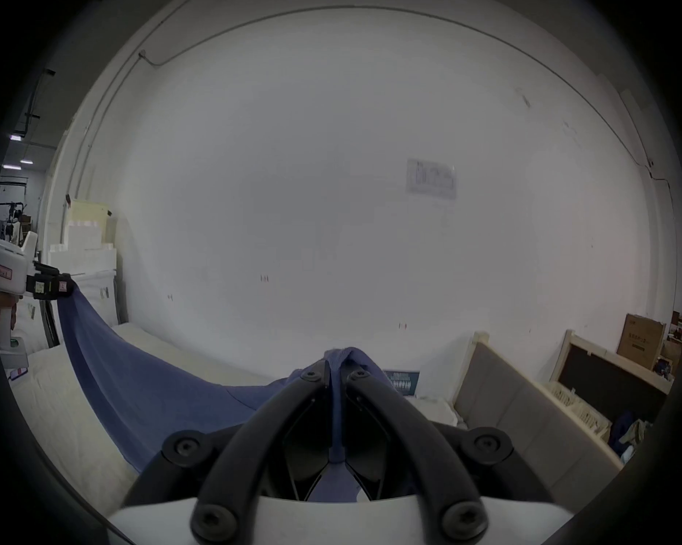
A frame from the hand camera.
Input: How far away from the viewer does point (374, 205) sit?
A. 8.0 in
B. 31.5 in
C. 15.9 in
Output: B
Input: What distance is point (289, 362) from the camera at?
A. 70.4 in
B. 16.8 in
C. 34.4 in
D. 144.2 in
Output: C
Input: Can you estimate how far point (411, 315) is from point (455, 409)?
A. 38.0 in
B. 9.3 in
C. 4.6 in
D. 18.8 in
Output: D
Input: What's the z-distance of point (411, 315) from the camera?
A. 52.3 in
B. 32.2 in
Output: B
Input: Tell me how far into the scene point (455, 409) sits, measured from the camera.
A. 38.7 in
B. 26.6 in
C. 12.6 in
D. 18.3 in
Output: B
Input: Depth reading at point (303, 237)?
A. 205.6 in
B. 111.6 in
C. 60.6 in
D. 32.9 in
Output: D
